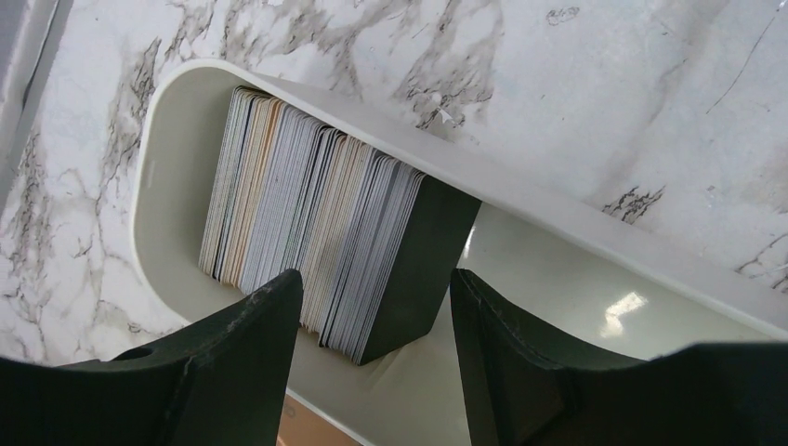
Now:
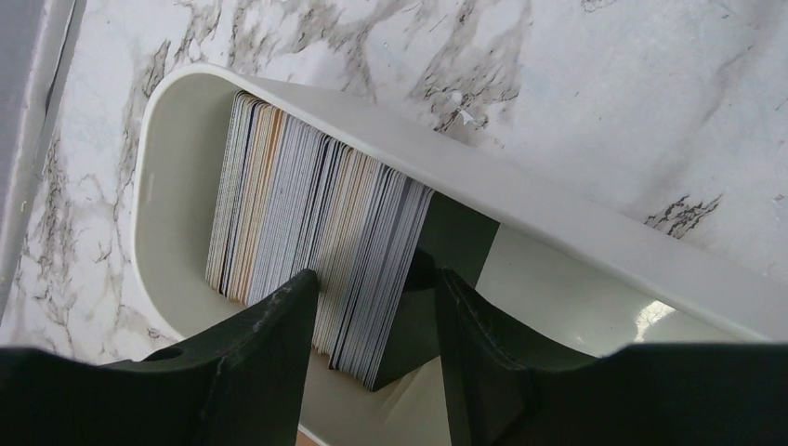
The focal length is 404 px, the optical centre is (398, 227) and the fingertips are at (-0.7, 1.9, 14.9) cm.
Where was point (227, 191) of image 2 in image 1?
[223, 180]
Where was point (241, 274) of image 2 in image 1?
[235, 257]
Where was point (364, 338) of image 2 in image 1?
[353, 316]
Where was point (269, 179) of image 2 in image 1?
[265, 168]
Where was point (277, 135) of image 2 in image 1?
[274, 126]
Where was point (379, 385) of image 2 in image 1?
[366, 361]
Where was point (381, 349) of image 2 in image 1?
[369, 324]
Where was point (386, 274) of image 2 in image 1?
[375, 254]
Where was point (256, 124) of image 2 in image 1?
[253, 116]
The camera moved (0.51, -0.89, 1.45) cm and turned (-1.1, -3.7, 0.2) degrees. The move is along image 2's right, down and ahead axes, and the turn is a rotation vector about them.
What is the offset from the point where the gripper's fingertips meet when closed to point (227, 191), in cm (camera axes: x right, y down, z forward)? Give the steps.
Same point in image 1: (223, 180)
Lens distortion: small
Corrected for the turn = (223, 180) rotated by (1.1, 3.7, -0.2) degrees = (253, 174)
Disparity in x = 253 - 227 = 26 px
Pixels from centre = 253 - 398 = -145 px
Depth = (focal length * move right - pixels from centre * move ahead) / disparity = (404 * 0.51 - (-145) * 1.45) / 26 = (206.04 - (-210.25)) / 26 = 416.29 / 26 = 16.0 cm
Right of the camera = (x - centre x) * depth / focal length = (227 - 398) * 16.0 / 404 = -6.8 cm
Down from the camera = (y - centre y) * depth / focal length = (191 - 227) * 16.0 / 404 = -1.4 cm
From the fingertips = (right, down, depth) - fingertips = (-6.8, -1.4, 16.0) - (-0.7, 1.9, 14.9) = (-6.1, -3.3, 1.1) cm
If I closed now, would that point be between the fingertips? no
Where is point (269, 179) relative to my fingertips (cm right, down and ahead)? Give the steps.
Same point in image 1: (265, 168)
Lens distortion: small
Corrected for the turn = (265, 168) rotated by (1.1, 3.7, -0.2) degrees = (293, 162)
Disparity in x = 293 - 269 = 24 px
Pixels from centre = 293 - 398 = -105 px
Depth = (focal length * move right - pixels from centre * move ahead) / disparity = (404 * 0.51 - (-105) * 1.45) / 24 = (206.04 - (-152.25)) / 24 = 358.29 / 24 = 14.9 cm
Right of the camera = (x - centre x) * depth / focal length = (269 - 398) * 14.9 / 404 = -4.8 cm
Down from the camera = (y - centre y) * depth / focal length = (179 - 227) * 14.9 / 404 = -1.8 cm
From the fingertips = (right, down, depth) - fingertips = (-4.8, -1.8, 14.9) - (-0.7, 1.9, 14.9) = (-4.1, -3.7, 0.0) cm
If I closed now, would that point be between the fingertips? no
